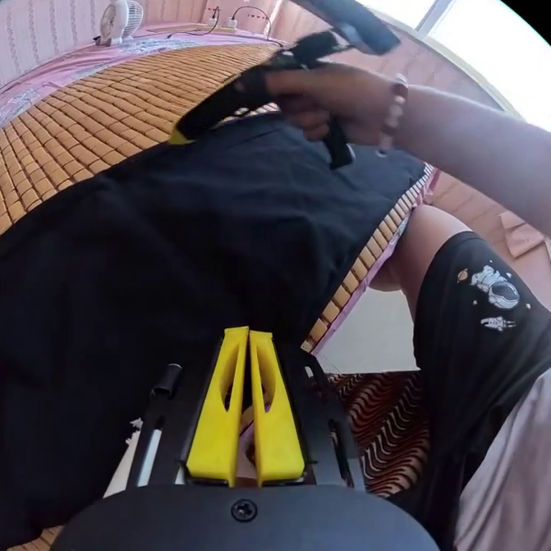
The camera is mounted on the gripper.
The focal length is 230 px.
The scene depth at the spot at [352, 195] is 32 centimeters.
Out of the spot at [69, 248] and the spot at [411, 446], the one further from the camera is the spot at [411, 446].
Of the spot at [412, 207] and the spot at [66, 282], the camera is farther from the spot at [412, 207].
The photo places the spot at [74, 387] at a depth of 12 centimeters.
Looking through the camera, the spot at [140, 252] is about 19 centimeters away.
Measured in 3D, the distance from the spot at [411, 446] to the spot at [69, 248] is 46 centimeters.
